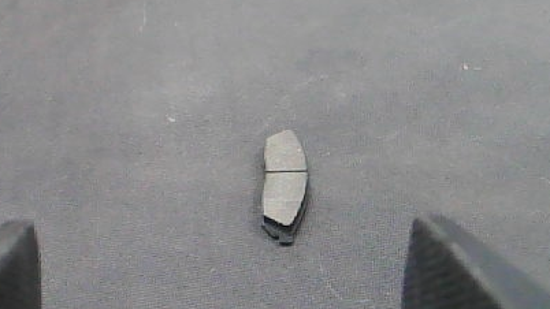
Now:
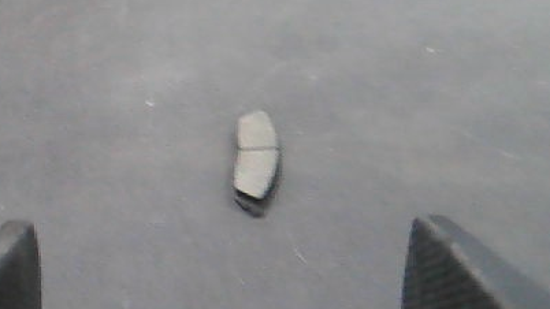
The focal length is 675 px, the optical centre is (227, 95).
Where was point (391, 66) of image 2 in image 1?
[425, 84]
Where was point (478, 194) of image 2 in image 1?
[520, 226]
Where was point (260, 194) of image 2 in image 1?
[289, 221]
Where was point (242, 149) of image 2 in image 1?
[270, 171]
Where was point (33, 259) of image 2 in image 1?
on the gripper
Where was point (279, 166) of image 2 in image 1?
[309, 190]
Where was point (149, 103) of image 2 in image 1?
[172, 119]
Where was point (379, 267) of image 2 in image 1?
hidden
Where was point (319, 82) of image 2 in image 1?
[349, 100]
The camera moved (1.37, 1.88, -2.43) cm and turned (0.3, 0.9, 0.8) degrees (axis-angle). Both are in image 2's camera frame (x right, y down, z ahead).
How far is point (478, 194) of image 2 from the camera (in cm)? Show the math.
In image 1: (520, 226)
Lens distortion: small
With the camera's turn undone = (520, 226) rotated by (-0.3, -0.9, -0.8) degrees = (510, 225)
Shift in x = 510 − 478 = 32 px
Pixels from centre = 510 − 227 = 283 px
Depth = (focal length × move right − pixels from centre × move ahead) ÷ shift = (675 × 1.37 − 283 × (-2.43)) ÷ 32 = (924.75 − (-687.69)) ÷ 32 = 1612.44 ÷ 32 = 50.4 cm
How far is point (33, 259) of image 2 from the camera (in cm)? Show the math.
In image 1: it moves with the camera, so can't triangulate
Estimated depth ≈ 11.9 cm
